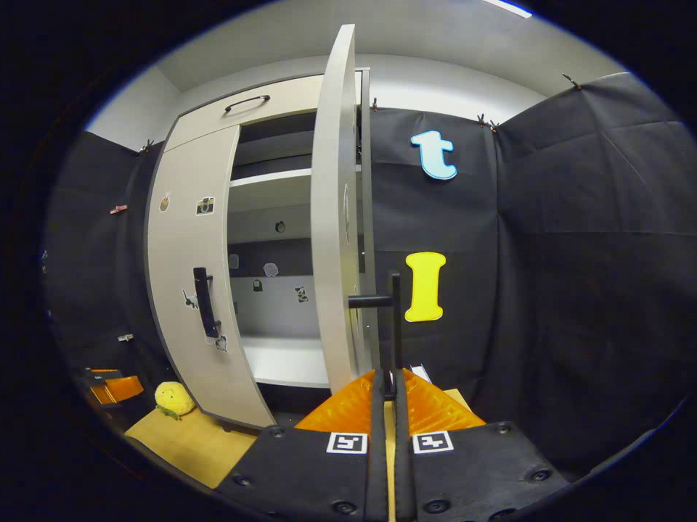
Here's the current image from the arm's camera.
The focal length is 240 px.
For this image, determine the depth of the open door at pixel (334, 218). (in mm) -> 118
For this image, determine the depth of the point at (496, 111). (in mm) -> 784
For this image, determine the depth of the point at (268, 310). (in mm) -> 678
